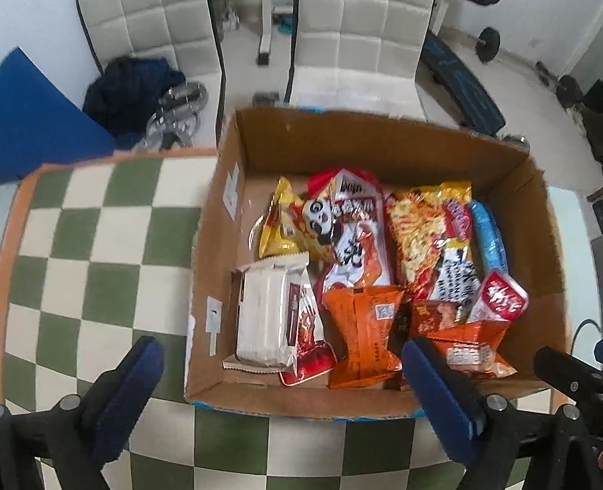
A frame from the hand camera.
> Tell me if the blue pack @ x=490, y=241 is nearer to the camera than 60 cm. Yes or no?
Yes
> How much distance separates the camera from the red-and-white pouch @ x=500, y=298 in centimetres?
Roughly 27.0 cm
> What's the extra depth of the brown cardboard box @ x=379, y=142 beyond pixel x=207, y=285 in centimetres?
Roughly 6.0 cm
